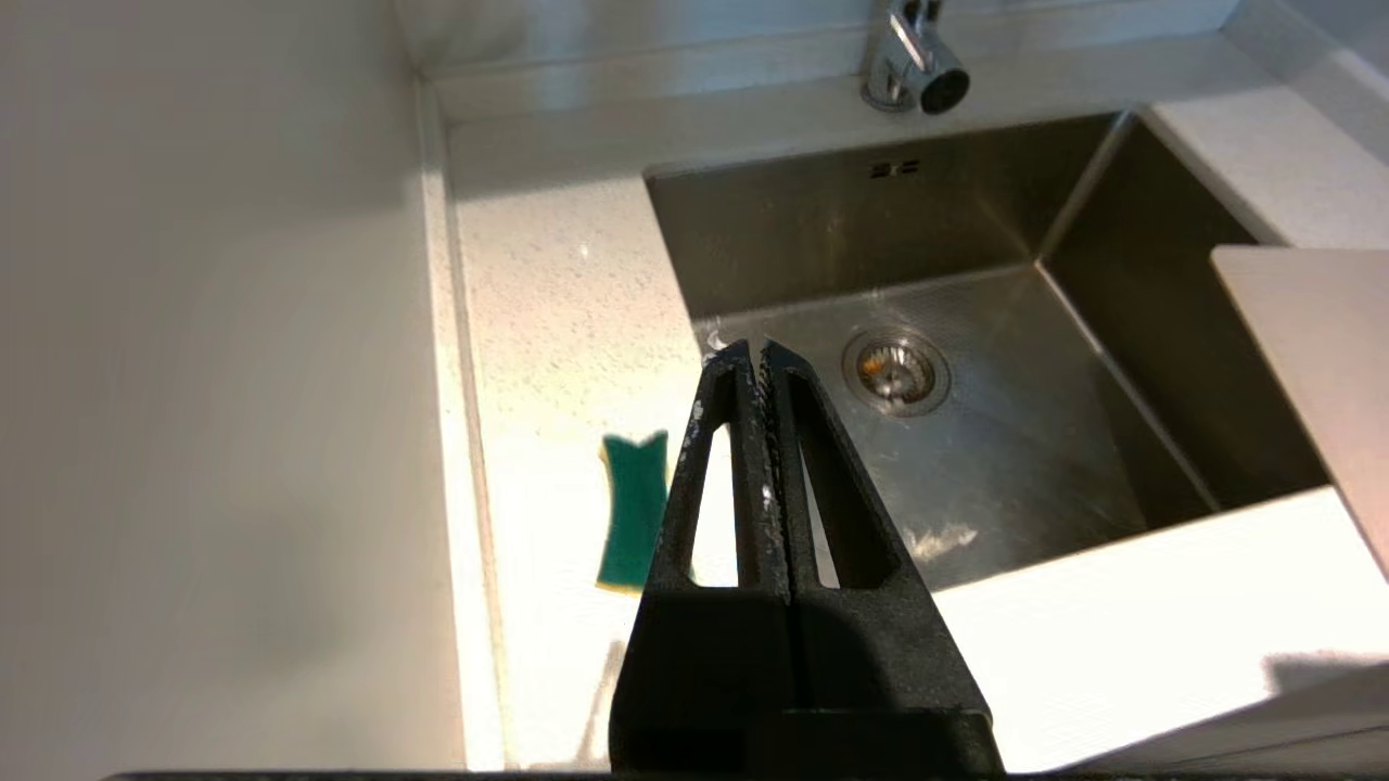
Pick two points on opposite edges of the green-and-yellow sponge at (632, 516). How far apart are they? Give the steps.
Physical size ≈ 9.1 cm
Endpoints: (630, 592), (634, 442)
Size in the image = √((634 - 630)² + (592 - 442)²) = 150 px
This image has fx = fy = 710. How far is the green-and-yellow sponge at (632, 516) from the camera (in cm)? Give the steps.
Depth = focal length · physical size / size in the image = 710 · 9.1 / 150 = 43.1 cm
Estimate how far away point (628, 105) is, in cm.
65.0
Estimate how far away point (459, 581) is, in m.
0.339
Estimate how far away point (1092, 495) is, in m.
0.686
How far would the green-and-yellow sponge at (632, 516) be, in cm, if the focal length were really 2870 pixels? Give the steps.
Depth = focal length · physical size / size in the image = 2870 · 9.1 / 150 = 174.1 cm
